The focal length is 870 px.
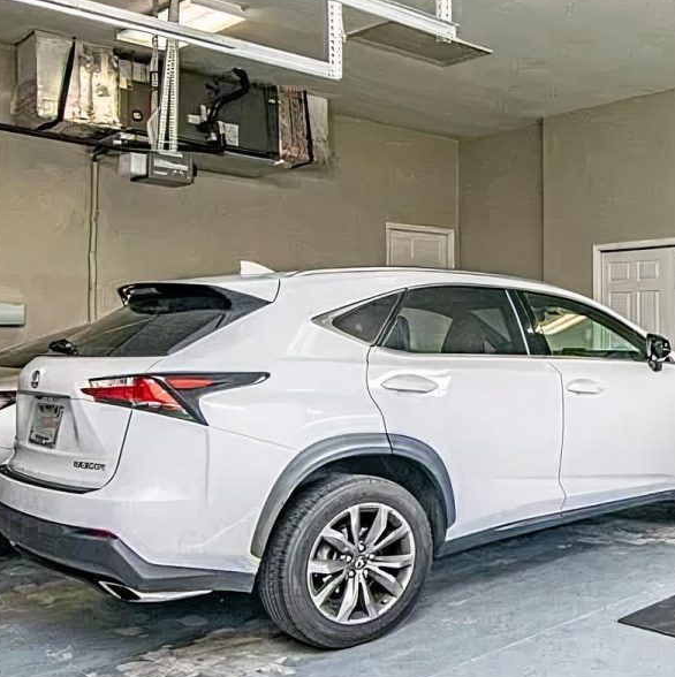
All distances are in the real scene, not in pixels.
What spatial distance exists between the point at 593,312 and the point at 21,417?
2.69 m

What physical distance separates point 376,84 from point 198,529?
5.55 metres

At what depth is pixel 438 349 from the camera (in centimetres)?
359

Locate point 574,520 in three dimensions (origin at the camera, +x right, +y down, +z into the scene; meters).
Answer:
(1.10, 0.85, 3.98)

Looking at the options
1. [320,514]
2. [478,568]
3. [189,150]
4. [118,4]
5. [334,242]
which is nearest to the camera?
[320,514]

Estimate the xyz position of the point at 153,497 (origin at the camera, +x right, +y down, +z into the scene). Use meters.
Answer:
(-0.59, 0.51, 2.81)

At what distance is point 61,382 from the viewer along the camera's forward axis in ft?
10.1

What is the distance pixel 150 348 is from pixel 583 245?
6106mm

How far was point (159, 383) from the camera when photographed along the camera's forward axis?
2889 mm

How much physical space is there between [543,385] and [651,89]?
189 inches

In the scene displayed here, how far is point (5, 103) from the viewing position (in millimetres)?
6751

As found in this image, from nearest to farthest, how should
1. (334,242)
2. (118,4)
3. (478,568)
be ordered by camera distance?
1. (478,568)
2. (118,4)
3. (334,242)

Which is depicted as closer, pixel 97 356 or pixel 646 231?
pixel 97 356

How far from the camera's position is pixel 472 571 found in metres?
4.16

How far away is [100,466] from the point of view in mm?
2888

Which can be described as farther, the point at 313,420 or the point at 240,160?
the point at 240,160

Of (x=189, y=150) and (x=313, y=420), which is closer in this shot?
(x=313, y=420)

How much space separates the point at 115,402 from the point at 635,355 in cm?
271

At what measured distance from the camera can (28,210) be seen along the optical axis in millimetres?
6870

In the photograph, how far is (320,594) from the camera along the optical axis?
3.09m

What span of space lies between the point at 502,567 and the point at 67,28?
4807 mm

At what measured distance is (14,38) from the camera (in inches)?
260

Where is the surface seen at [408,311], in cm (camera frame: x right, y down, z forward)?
(29, -11, 355)
